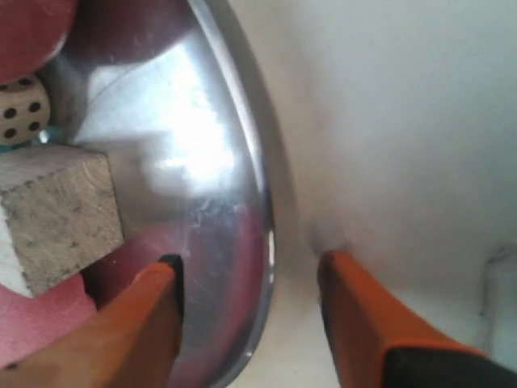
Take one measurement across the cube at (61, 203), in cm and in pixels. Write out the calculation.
Physical size: about 6.0 cm
Endpoints: (61, 145), (61, 280)
Size in pixels = 280 - 145 = 135 px
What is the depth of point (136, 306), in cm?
8.4
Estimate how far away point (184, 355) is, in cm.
19.3
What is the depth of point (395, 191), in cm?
11.3
